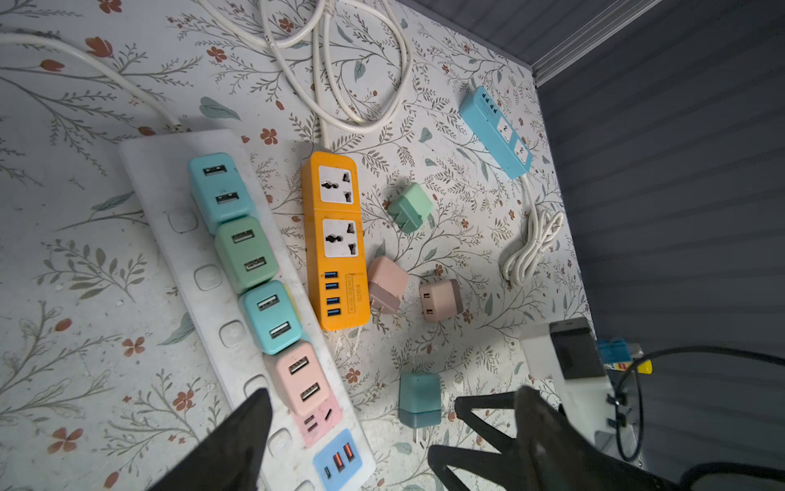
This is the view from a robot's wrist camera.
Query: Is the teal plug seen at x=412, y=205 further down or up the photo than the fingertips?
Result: Up
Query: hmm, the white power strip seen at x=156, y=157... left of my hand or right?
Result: Left
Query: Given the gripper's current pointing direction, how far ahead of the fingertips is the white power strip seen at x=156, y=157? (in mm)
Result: 136 mm
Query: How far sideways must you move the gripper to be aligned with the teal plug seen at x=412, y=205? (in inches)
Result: Right by 1.0 in
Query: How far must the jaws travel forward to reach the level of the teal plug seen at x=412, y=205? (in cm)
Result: 24.7 cm
